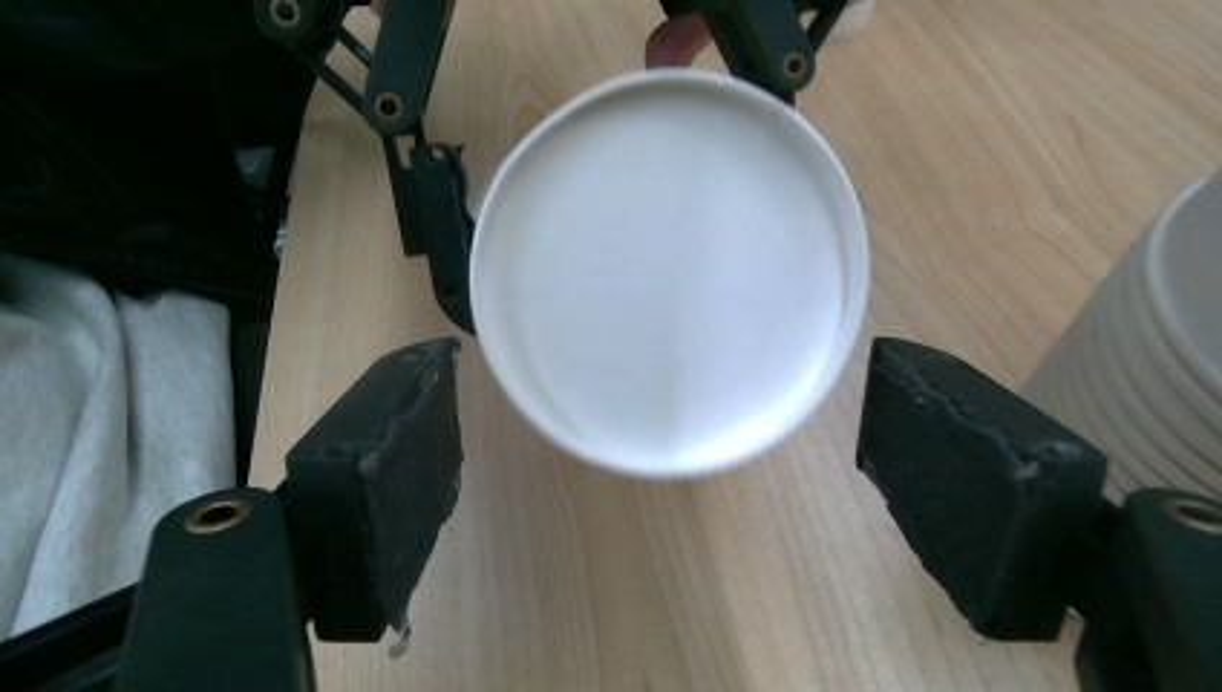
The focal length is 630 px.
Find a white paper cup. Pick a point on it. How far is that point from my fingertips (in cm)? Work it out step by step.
Where the fingertips would meet: at (659, 382), depth ≈ 11.2 cm
White paper cup: at (672, 252), depth ≈ 12.2 cm
Ahead = object depth - fingertip depth = 12.2 - 11.2 = 1.0 cm
Right of the fingertips ≈ 0.3 cm
Down from the fingertips ≈ -2.5 cm
Distance = √(ahead² + right² + down²) = √(1.0² + 0.3² + (-2.5)²) = 2.7 cm
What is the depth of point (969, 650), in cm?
16.3
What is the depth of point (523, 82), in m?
0.340
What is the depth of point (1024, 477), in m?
0.065
